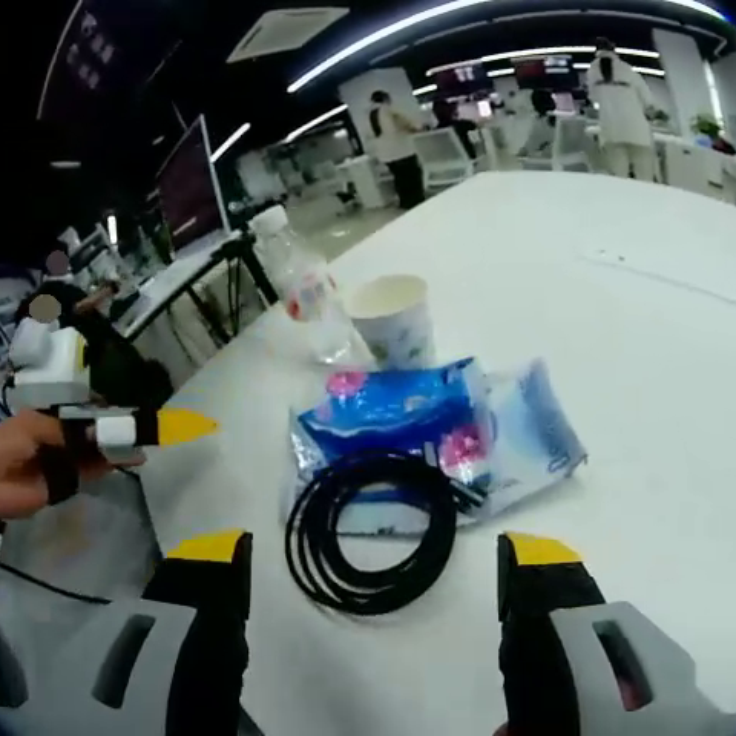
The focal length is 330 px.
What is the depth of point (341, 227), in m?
3.506
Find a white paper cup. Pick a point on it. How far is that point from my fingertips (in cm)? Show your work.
Where the fingertips would meet: pixel (393, 515), depth ≈ 12.8 cm
White paper cup: pixel (387, 310), depth ≈ 25.2 cm
Ahead = object depth − fingertip depth = 25.2 − 12.8 = 12.4 cm
Right of the fingertips ≈ 0.5 cm
Down from the fingertips ≈ -11.2 cm
Distance = √(ahead² + right² + down²) = √(12.4² + 0.5² + (-11.2)²) = 16.7 cm
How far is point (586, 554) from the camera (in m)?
0.139
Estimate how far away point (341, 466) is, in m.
0.223
